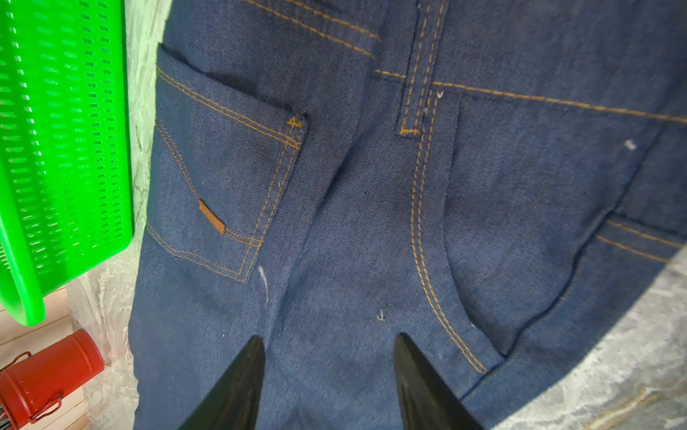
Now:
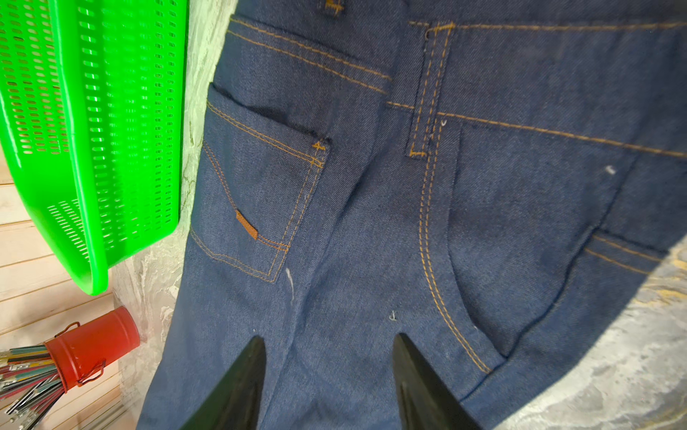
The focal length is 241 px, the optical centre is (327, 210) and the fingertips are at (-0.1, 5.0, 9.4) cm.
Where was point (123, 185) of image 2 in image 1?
[55, 200]
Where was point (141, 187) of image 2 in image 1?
[80, 200]
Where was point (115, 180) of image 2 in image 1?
[44, 195]
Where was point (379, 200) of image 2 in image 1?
[365, 187]
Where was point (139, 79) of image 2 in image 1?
[64, 77]
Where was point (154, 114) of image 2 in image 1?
[90, 118]
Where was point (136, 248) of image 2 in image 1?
[81, 269]
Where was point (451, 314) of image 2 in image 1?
[445, 312]
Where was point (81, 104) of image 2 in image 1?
out of view
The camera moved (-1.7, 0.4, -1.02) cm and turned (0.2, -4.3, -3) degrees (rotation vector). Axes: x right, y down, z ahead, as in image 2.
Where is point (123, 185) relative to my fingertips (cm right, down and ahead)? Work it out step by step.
In image 1: (55, 200)
Lens distortion: small
Corrected for the turn = (55, 200) rotated by (-0.2, 4.3, 3) degrees = (94, 189)
Parallax in x = 94 − 123 = -29 px
Pixels from centre = 94 − 327 = -233 px
Depth = (focal length × move right − pixels from centre × move ahead) / parallax = (241 × (-1.7) − (-233) × (-1.02)) / (-29) = (-409.7 − 237.66) / (-29) = -647.36 / (-29) = 22.3 cm
Right of the camera = (x − centre x) × depth / focal length = (123 − 327) × 22.3 / 241 = -18.9 cm
Down from the camera = (y − centre y) × depth / focal length = (185 − 210) × 22.3 / 241 = -2.3 cm
Offset = (right, down, depth) − fingertips = (-18.9, -2.3, 22.3) − (-0.1, 5.0, 9.4) = (-18.8, -7.3, 12.9) cm
Would the fingertips close on that exact spot? no
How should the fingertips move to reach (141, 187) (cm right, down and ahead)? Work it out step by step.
In image 1: (80, 200)
Lens distortion: small
Corrected for the turn = (80, 200) rotated by (-0.2, 4.3, 3) degrees = (115, 190)
Parallax in x = 115 − 141 = -26 px
Pixels from centre = 115 − 327 = -212 px
Depth = (focal length × move right − pixels from centre × move ahead) / parallax = (241 × (-1.7) − (-212) × (-1.02)) / (-26) = (-409.7 − 216.24) / (-26) = -625.94 / (-26) = 24.1 cm
Right of the camera = (x − centre x) × depth / focal length = (141 − 327) × 24.1 / 241 = -18.6 cm
Down from the camera = (y − centre y) × depth / focal length = (187 − 210) × 24.1 / 241 = -2.3 cm
Offset = (right, down, depth) − fingertips = (-18.6, -2.3, 24.1) − (-0.1, 5.0, 9.4) = (-18.5, -7.3, 14.7) cm
Would the fingertips close on that exact spot? no
